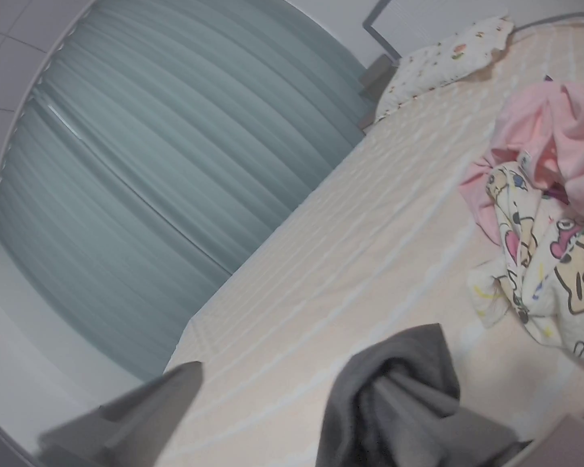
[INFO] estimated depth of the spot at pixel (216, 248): 135 centimetres
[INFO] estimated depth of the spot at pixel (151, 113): 109 centimetres
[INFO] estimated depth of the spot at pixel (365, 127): 131 centimetres
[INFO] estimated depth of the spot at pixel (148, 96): 106 centimetres
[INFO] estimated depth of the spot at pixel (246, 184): 130 centimetres
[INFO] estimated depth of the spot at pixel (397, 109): 82 centimetres
